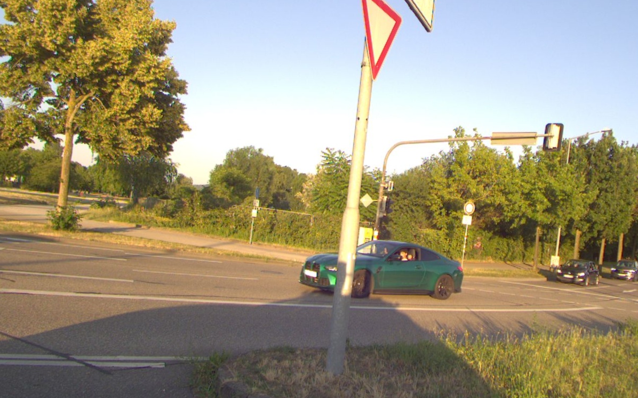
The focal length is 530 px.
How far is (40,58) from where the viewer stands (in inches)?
799

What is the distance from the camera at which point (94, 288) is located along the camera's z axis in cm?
950

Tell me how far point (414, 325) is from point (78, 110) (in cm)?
1719

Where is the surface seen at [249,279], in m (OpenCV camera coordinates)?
(-1.76, 2.04, 13.74)

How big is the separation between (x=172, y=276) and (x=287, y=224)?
17809 millimetres

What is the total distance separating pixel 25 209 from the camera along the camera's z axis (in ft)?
105

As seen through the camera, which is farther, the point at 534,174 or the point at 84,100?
the point at 534,174

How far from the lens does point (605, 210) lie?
126ft

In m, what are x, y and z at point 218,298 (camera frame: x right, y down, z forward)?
(-1.84, 1.79, 9.90)

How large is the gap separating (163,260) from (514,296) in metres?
11.4

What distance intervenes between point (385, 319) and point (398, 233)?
77.1 ft

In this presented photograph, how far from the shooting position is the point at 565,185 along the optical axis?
31263 millimetres

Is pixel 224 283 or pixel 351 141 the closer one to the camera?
pixel 351 141

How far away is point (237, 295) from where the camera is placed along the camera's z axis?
10573 mm

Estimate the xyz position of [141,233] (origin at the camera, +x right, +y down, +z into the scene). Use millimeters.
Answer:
(-8170, 1579, 25208)

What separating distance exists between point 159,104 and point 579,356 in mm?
20332

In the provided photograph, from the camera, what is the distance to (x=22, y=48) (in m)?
20.0

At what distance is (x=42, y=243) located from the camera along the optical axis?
56.7 ft

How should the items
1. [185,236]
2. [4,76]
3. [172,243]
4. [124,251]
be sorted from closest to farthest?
[124,251] → [4,76] → [172,243] → [185,236]

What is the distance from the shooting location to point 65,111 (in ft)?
76.4

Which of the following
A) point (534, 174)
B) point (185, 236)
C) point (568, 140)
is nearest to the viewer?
point (185, 236)

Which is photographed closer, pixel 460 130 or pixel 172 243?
pixel 172 243

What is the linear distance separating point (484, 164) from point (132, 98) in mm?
23680
